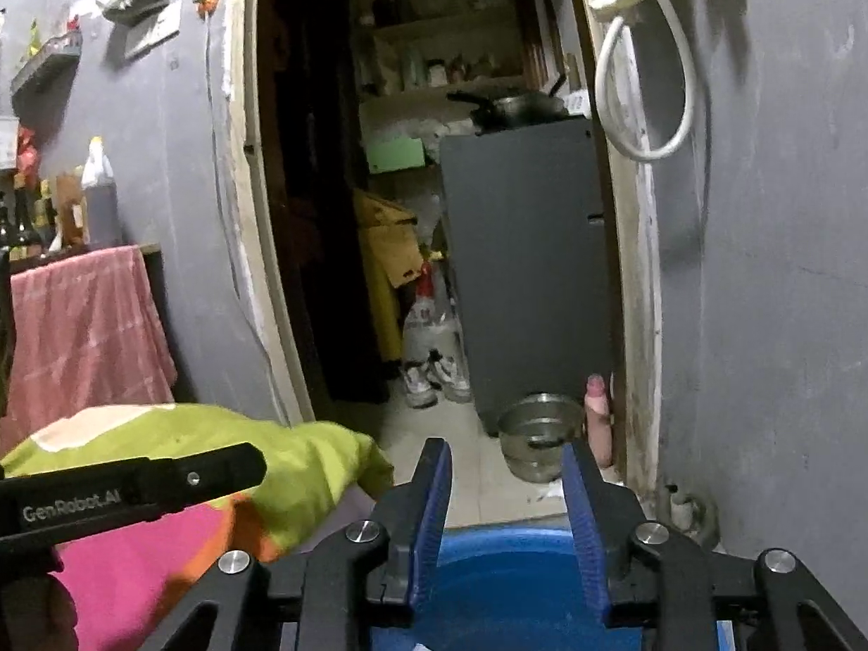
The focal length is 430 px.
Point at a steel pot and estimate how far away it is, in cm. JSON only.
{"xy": [540, 432], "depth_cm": 103.9}
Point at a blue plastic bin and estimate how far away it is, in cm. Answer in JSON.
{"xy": [504, 559], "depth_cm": 32.5}
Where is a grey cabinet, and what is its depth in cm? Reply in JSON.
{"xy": [532, 262], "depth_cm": 109.3}
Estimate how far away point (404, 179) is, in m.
1.759
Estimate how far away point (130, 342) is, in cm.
55.6
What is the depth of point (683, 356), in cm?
78.2
